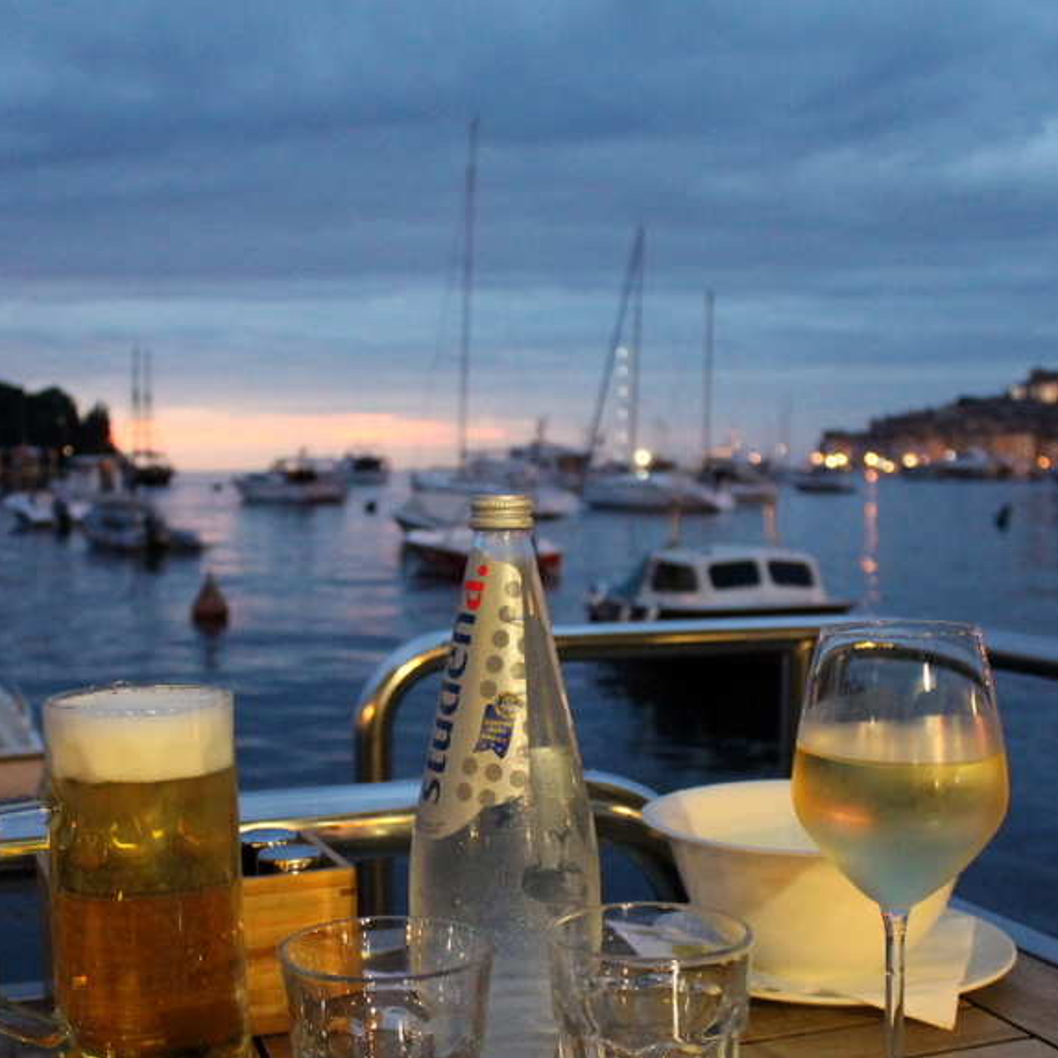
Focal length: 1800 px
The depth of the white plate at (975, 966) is 83.2 cm.
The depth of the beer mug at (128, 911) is 67.7 cm.
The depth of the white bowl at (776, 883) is 81.0 cm.
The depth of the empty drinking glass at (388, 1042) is 65.4 cm.
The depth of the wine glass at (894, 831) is 69.0 cm.
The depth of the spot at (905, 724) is 70.0 cm.
